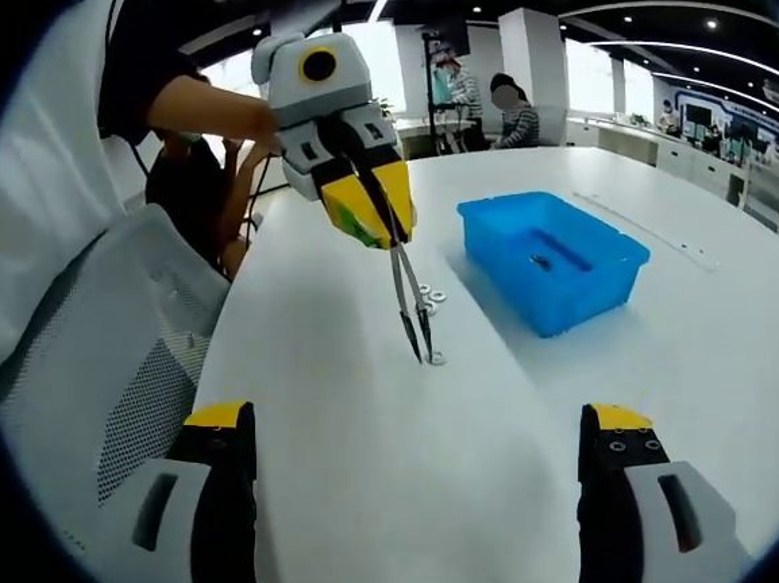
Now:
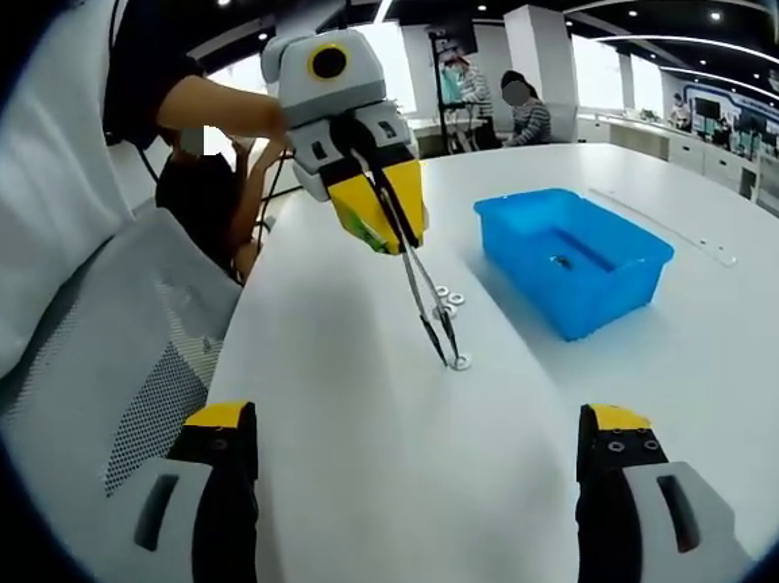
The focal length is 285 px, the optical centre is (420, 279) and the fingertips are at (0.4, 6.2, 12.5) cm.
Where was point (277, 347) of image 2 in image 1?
[265, 343]
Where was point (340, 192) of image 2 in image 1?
[333, 190]
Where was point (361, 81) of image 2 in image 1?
[349, 84]
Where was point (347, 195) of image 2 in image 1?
[340, 193]
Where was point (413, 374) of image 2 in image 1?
[396, 370]
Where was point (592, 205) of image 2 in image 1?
[573, 209]
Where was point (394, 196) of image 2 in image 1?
[384, 194]
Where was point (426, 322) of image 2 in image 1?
[406, 318]
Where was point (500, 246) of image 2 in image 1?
[481, 246]
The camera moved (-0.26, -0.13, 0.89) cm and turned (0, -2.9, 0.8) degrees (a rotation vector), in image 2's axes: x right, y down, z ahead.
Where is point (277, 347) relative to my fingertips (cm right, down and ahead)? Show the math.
Match in image 1: (265, 343)
Lens distortion: too large to triangulate
Depth by eye ~ 22.2 cm
Right of the camera ~ -12.5 cm
Down from the camera ~ 6.0 cm
From the fingertips = (right, down, depth) - fingertips = (-12.5, 6.0, 22.2) - (0.4, 6.2, 12.5) = (-12.9, -0.2, 9.7) cm
Between the fingers? no
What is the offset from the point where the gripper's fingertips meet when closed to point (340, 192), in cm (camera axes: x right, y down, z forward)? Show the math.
Match in image 1: (333, 190)
Lens distortion: small
Without the rotation = (333, 190) rotated by (0, 2.9, -0.8) degrees = (347, 192)
Parallax in x = 347 - 340 = 7 px, too small to triangulate
Depth by eye ~ 13.3 cm
Right of the camera ~ -4.0 cm
Down from the camera ~ -4.3 cm
From the fingertips = (right, down, depth) - fingertips = (-4.0, -4.3, 13.3) - (0.4, 6.2, 12.5) = (-4.4, -10.5, 0.8) cm
Between the fingers? no
